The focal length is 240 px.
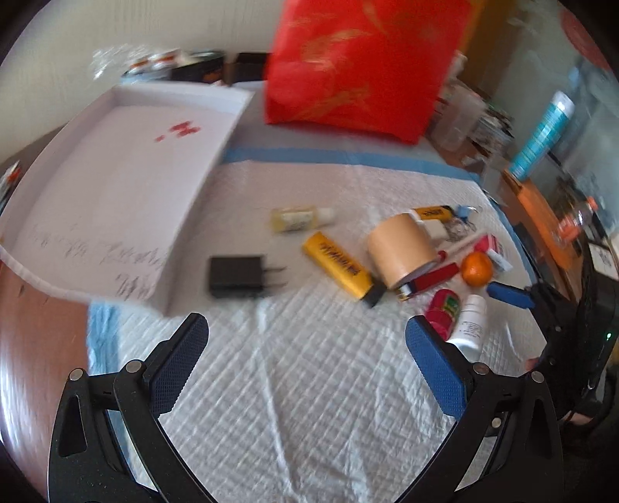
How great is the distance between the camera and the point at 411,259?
0.169m

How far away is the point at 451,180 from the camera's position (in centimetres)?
33.4

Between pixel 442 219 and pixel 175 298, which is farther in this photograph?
pixel 442 219

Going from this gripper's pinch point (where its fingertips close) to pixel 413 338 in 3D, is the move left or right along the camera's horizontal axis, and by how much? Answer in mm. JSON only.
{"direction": "right", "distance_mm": 49}

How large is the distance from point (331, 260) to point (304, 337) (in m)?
0.065

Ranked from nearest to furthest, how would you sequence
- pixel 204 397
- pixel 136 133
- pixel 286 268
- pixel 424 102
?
pixel 204 397
pixel 286 268
pixel 136 133
pixel 424 102

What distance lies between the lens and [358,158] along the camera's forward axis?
30.9 cm

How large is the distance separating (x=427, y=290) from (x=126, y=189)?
322 mm

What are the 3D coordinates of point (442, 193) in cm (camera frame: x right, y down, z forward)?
(20.2, -9.0, 30.7)

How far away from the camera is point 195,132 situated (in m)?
0.243

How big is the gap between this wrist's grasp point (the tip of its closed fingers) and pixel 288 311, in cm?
4.6

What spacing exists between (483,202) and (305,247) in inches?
13.60

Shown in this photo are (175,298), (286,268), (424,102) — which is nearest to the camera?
(175,298)

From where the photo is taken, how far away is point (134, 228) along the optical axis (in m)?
0.175

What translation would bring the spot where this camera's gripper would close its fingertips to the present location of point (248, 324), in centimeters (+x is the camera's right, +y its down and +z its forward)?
(-4.2, 1.6, 3.2)

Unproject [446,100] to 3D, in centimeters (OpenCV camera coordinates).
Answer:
(28.3, -31.0, 34.8)

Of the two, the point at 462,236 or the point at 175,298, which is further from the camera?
the point at 462,236

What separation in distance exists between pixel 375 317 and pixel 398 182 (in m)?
0.198

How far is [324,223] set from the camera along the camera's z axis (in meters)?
0.219

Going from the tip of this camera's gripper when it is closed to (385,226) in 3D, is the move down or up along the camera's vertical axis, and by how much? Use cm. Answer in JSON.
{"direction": "up", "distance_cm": 5.6}

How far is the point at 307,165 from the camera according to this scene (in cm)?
27.6

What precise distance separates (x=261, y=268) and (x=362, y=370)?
106 mm

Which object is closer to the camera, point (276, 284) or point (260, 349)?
point (260, 349)

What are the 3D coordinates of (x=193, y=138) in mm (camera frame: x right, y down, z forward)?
(-135, -138, 238)

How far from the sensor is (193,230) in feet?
0.641

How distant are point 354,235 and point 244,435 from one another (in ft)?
0.636

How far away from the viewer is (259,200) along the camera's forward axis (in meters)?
0.230
